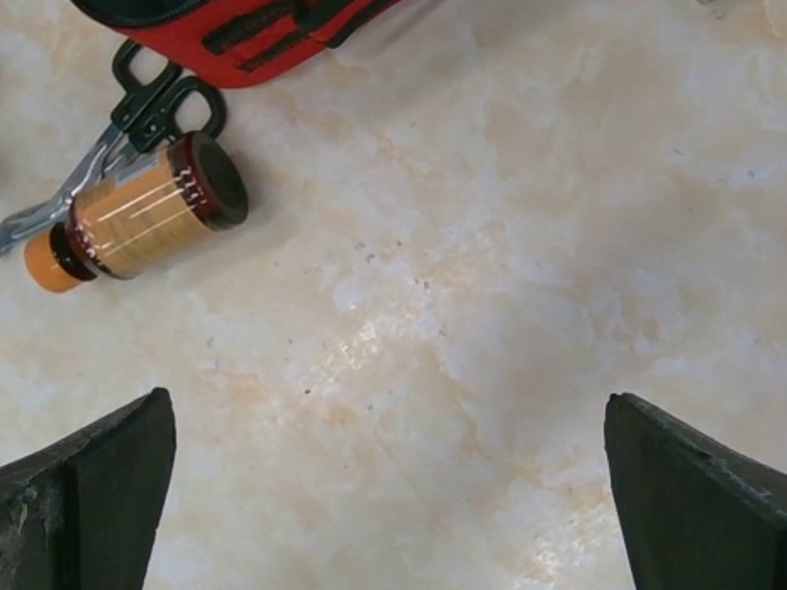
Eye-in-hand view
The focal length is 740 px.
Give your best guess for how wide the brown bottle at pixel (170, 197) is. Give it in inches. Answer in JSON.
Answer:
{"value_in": 1.6}
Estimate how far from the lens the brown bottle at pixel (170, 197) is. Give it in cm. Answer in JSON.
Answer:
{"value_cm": 30.3}
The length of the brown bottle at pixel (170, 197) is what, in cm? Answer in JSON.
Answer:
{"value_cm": 10.4}
